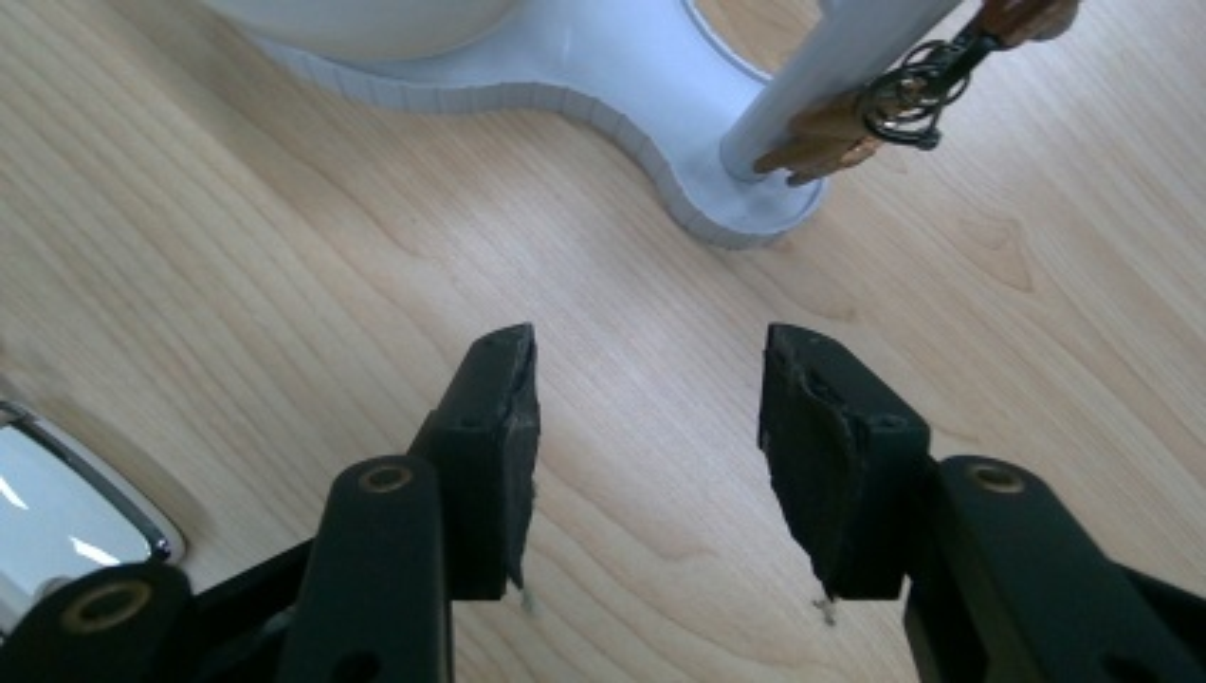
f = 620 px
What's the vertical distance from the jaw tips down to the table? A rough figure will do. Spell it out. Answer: Nine centimetres
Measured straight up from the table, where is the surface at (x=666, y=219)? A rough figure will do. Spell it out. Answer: Zero centimetres
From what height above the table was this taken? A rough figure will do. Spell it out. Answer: Twenty centimetres
